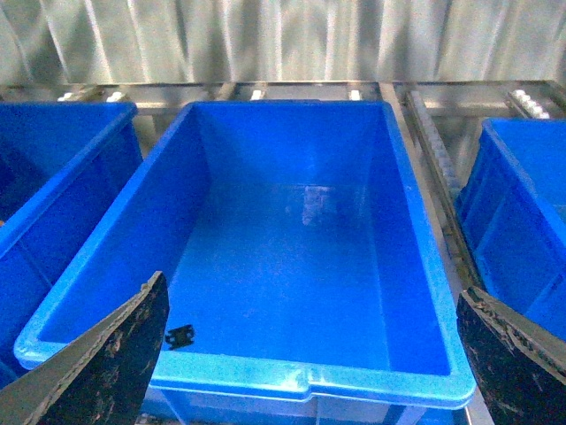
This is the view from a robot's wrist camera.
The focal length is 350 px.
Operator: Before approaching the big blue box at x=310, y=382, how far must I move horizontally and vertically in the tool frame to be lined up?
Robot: Go 1.0 centimetres to the right and 14.3 centimetres down.
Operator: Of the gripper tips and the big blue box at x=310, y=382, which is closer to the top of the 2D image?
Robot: The gripper tips are closer to the top edge than the big blue box at x=310, y=382.
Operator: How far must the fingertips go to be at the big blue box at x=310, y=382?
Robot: Estimated at 16.1 centimetres.
